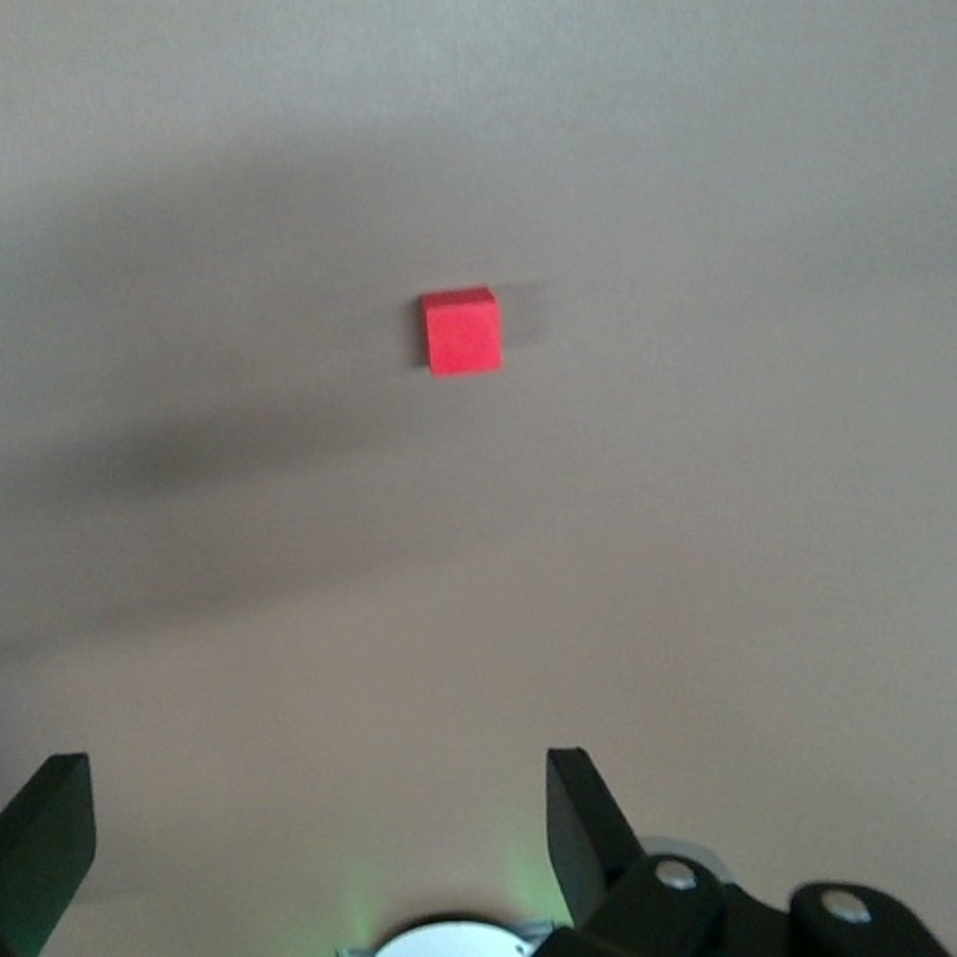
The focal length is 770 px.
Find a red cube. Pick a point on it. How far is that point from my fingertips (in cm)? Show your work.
Where the fingertips would meet: pixel (320, 762), depth ≈ 16.4 cm
Red cube: pixel (461, 318), depth ≈ 38.1 cm
Ahead = object depth - fingertip depth = 38.1 - 16.4 = 21.7 cm
Right of the fingertips ≈ 5.5 cm
Down from the fingertips ≈ -14.1 cm
Straight-line distance = √(ahead² + right² + down²) = √(21.7² + 5.5² + (-14.1)²) = 26.5 cm
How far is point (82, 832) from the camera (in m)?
0.145
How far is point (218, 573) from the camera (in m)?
0.485
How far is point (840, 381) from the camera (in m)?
0.433
